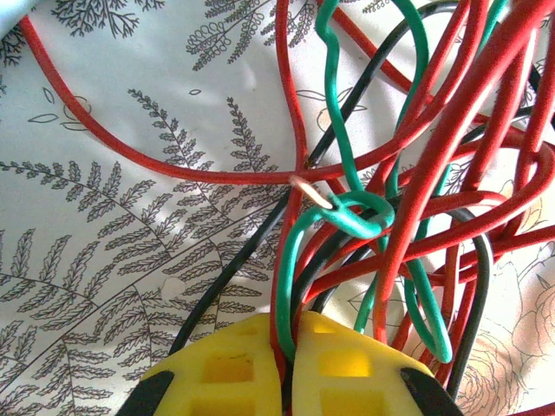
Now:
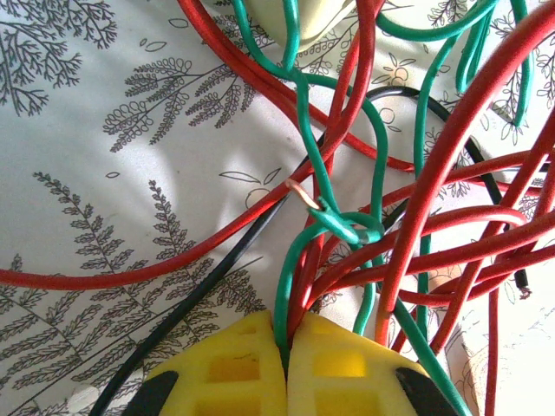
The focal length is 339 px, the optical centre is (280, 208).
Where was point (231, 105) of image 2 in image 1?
[305, 24]
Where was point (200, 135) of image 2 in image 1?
[275, 55]
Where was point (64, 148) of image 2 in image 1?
[153, 67]
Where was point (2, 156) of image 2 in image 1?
[102, 74]
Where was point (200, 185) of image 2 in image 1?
[274, 103]
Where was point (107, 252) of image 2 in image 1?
[191, 163]
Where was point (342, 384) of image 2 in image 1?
on the gripper
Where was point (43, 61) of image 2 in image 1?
out of view
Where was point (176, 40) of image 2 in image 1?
out of view
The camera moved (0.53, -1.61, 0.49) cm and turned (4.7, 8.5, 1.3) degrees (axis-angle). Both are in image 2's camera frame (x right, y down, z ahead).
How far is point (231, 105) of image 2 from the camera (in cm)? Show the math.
Same point in image 1: (305, 24)
Lens distortion: small
Corrected for the turn = (305, 24) rotated by (-4.7, -8.5, -1.3) degrees = (251, 58)
Parallax in y = 58 − 105 = -47 px
Pixels from centre = 58 − 208 = -150 px
Depth = (focal length × move down − pixels from centre × move ahead) ÷ parallax = (339 × (-1.61) − (-150) × 0.49) ÷ (-47) = (-545.79 − (-73.5)) ÷ (-47) = -472.29 ÷ (-47) = 10.0 cm
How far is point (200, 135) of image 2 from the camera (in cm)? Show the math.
Same point in image 1: (275, 55)
Lens distortion: small
Corrected for the turn = (275, 55) rotated by (-4.7, -8.5, -1.3) degrees = (222, 86)
Parallax in y = 86 − 135 = -49 px
Pixels from centre = 86 − 208 = -122 px
Depth = (focal length × move down − pixels from centre × move ahead) ÷ parallax = (339 × (-1.61) − (-122) × 0.49) ÷ (-49) = (-545.79 − (-59.78)) ÷ (-49) = -486.01 ÷ (-49) = 9.9 cm
